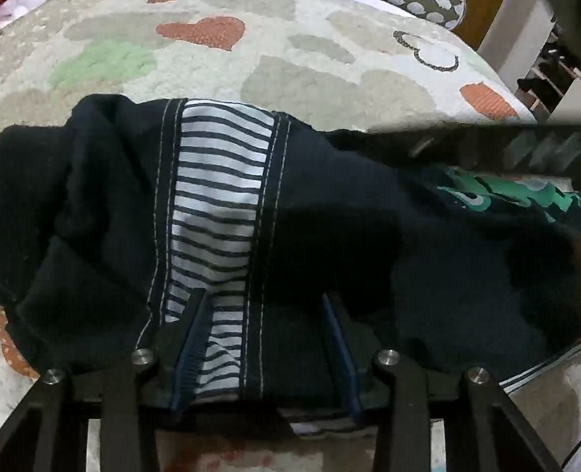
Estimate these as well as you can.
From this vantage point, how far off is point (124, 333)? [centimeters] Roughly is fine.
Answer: 9 cm.
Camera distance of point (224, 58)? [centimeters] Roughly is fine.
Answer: 22 cm.
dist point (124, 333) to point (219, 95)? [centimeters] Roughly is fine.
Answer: 16 cm.
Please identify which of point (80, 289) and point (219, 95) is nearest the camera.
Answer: Point (80, 289).
